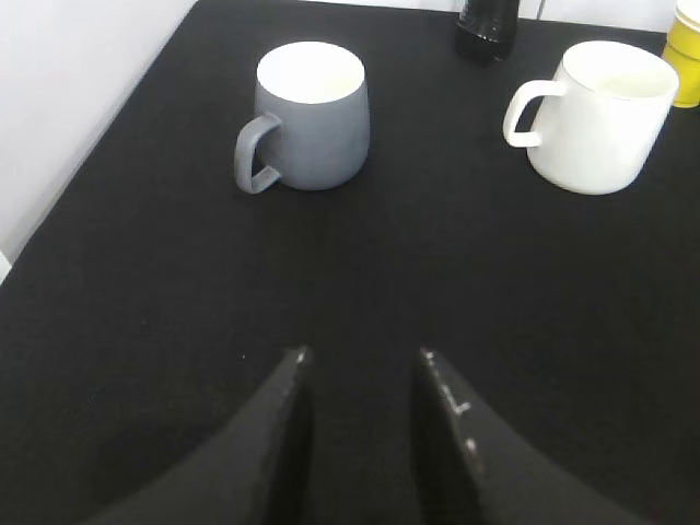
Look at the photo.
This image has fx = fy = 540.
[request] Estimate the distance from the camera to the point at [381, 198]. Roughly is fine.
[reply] Approximately 398 mm.
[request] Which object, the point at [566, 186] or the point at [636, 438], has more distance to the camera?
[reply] The point at [566, 186].
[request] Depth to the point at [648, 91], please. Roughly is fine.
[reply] Approximately 402 mm.
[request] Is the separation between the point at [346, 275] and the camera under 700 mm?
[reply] Yes.
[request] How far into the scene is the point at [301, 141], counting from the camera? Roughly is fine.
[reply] Approximately 373 mm.
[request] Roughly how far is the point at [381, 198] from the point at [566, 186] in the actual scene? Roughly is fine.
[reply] Approximately 145 mm.
